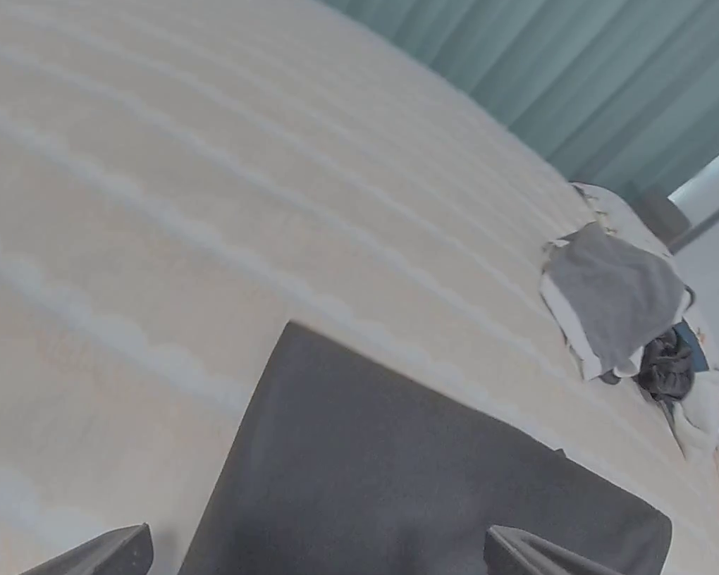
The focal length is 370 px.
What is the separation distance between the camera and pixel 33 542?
0.071 m

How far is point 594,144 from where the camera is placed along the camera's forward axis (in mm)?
1389

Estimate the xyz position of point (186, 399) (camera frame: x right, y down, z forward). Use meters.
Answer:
(-0.071, 0.045, 0.134)

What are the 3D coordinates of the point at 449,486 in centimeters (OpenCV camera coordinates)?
(4.5, 9.2, 15.5)

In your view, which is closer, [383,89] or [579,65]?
[383,89]

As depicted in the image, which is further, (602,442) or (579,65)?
(579,65)

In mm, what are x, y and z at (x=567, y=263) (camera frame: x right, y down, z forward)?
(253, -36, 425)

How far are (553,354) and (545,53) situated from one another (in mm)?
1396

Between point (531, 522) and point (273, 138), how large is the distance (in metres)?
0.326

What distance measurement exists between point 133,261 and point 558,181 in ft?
3.704

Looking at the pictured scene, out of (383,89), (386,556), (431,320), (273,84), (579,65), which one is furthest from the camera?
(579,65)

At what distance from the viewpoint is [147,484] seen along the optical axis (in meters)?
0.105

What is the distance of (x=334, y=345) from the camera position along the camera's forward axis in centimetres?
17.5

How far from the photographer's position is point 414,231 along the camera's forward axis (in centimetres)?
31.8

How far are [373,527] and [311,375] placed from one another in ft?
0.233

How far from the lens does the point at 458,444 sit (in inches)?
6.73

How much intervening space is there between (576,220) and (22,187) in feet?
3.118

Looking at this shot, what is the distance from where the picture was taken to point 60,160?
17.1 centimetres

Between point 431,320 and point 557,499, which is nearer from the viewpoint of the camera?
point 557,499

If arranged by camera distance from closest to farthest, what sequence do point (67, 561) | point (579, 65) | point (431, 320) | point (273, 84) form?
point (67, 561)
point (431, 320)
point (273, 84)
point (579, 65)

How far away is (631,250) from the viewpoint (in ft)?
1.361

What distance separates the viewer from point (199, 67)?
1.035ft

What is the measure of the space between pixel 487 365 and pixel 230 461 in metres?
0.200
